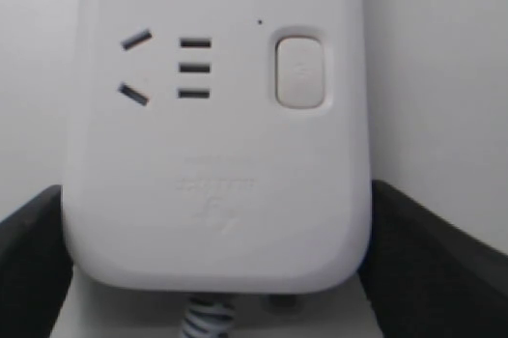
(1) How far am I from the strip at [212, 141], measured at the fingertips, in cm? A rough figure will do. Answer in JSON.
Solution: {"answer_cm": 3}
